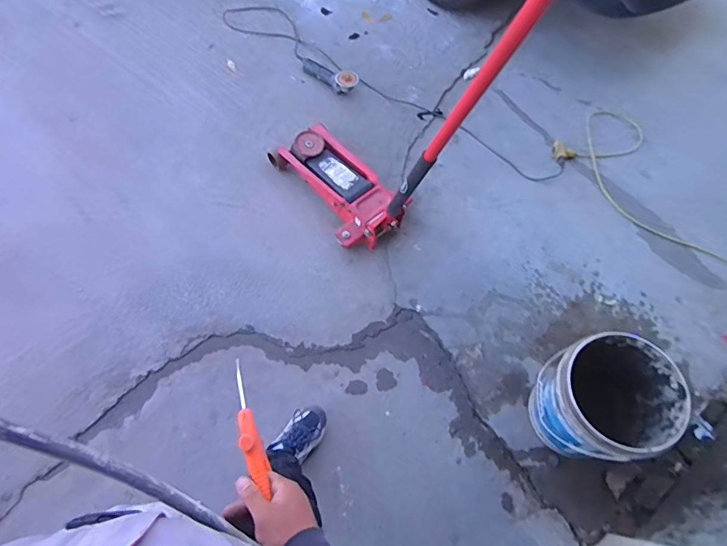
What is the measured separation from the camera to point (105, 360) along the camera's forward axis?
146.4 centimetres

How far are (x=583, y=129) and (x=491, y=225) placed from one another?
0.66 meters

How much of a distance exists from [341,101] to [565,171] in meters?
0.98

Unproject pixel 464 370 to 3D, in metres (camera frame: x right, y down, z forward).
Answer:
(0.335, 0.323, 1.521)

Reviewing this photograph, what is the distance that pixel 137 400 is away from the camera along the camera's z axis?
4.680 feet

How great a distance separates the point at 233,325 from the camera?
153.4cm

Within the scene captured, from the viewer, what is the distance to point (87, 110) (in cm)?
190.1

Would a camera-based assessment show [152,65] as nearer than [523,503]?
No

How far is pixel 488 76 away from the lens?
0.89 metres

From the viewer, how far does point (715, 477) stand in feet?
4.08

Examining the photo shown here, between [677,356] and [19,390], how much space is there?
2.11 metres

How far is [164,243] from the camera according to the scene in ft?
5.32

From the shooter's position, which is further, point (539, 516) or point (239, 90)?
point (239, 90)

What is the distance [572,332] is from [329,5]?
187.2cm

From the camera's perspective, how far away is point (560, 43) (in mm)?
2165

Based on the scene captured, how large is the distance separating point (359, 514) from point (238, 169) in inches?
49.94

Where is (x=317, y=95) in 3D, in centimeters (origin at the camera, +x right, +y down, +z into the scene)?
(-19.6, -75.5, 194.8)

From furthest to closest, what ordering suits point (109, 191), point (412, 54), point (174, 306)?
point (412, 54) → point (109, 191) → point (174, 306)

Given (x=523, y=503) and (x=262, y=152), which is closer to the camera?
(x=523, y=503)

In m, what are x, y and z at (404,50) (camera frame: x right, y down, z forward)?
(0.192, -1.042, 2.152)

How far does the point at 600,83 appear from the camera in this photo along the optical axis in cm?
217.3

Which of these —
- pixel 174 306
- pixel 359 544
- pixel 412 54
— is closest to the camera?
pixel 359 544

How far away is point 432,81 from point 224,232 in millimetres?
1148
